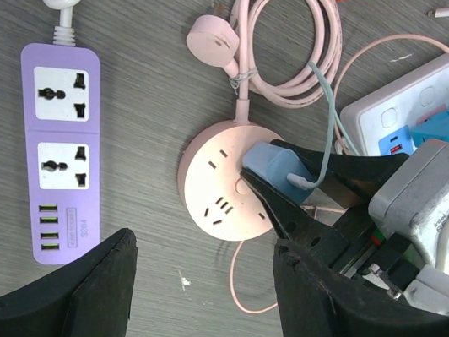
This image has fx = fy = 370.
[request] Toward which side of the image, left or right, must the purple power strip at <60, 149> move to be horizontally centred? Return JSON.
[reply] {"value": "right"}
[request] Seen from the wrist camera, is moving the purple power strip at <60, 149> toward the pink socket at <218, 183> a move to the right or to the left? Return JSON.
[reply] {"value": "right"}
